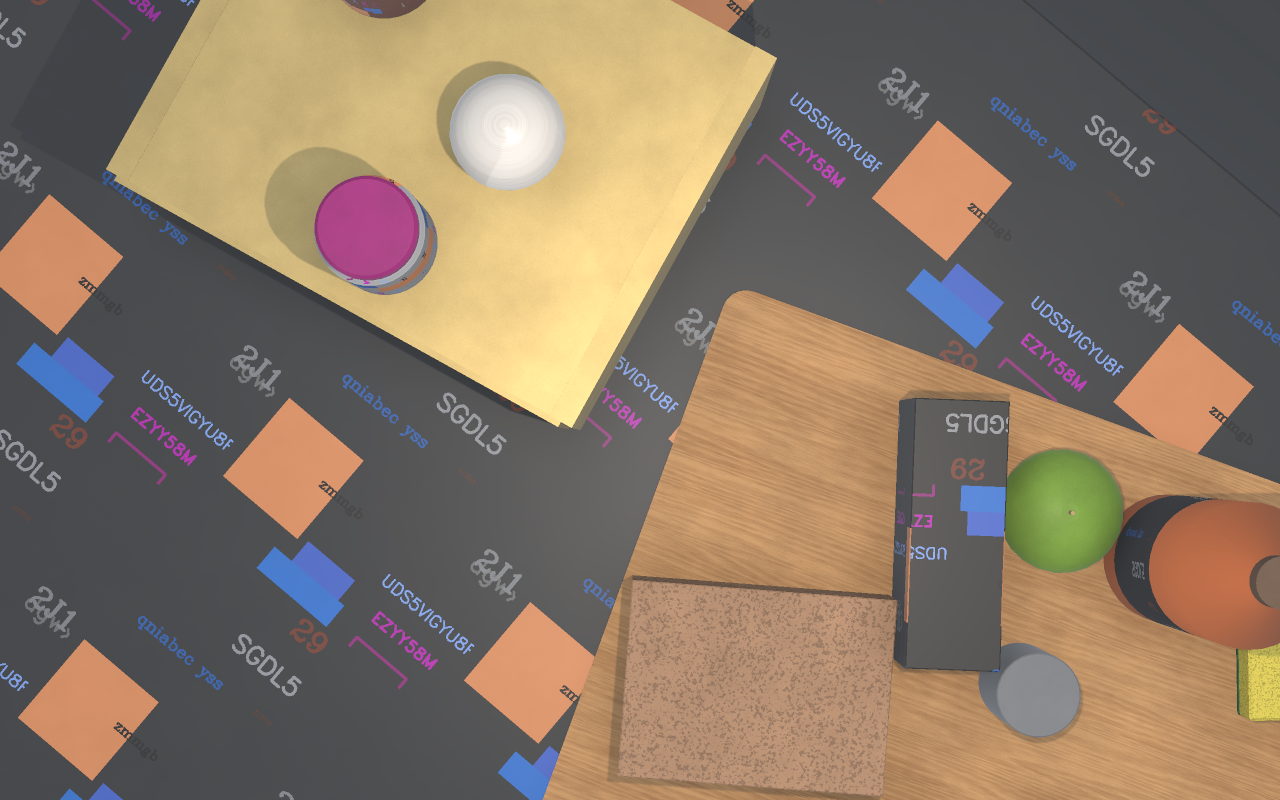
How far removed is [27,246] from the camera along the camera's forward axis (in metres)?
1.734

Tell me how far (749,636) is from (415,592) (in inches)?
9.36

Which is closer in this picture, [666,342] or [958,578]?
[958,578]

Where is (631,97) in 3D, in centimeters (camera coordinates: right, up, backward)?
(-0.5, 18.3, -151.9)

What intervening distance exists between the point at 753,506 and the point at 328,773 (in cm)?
34.5

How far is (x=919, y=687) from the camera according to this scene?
67.95 inches

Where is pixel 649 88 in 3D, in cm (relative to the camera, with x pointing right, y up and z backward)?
(0.6, 18.8, -151.9)

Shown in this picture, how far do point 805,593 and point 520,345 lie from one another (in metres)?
0.284

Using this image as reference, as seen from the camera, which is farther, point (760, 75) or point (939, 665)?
point (939, 665)

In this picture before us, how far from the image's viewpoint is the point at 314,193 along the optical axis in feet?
4.981

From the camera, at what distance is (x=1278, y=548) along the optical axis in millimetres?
1448

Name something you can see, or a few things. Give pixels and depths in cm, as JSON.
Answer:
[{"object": "jar", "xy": [375, 235], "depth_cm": 140.4}, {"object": "box", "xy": [757, 686], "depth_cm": 166.2}]

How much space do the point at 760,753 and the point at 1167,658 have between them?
0.295 metres

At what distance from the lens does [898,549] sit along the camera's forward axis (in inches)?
66.75

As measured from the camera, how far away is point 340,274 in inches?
56.01

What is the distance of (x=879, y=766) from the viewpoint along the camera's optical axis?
1661 millimetres

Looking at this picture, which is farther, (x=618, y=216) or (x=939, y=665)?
(x=939, y=665)

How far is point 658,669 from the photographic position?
166.3 cm
